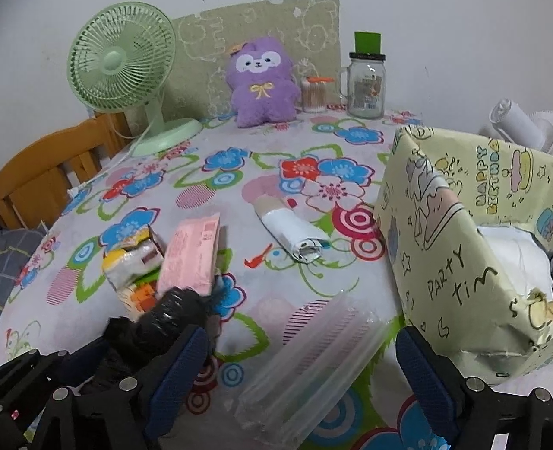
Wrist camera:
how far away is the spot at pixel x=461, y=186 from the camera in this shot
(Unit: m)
0.176
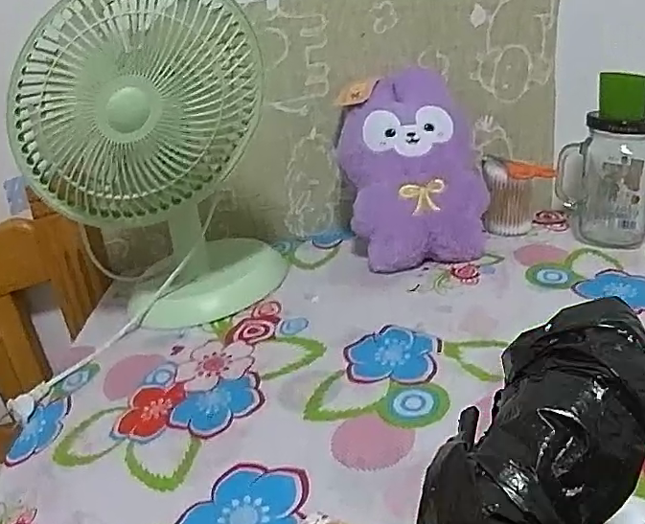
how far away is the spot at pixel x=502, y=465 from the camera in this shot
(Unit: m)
0.084
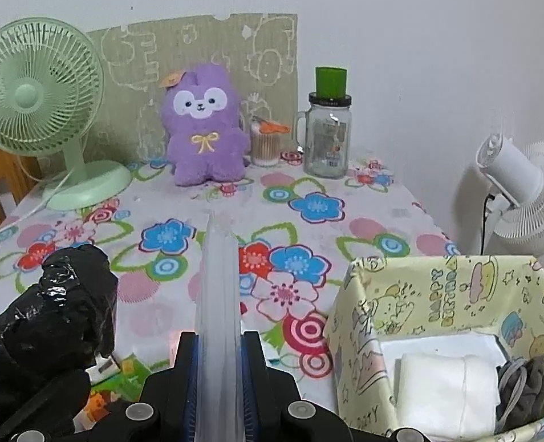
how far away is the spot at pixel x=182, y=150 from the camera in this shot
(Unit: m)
0.554
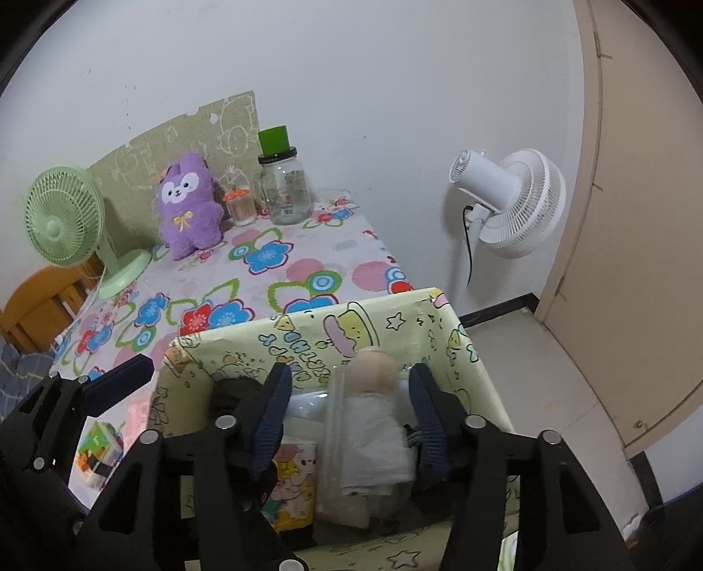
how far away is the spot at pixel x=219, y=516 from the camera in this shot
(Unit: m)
0.041
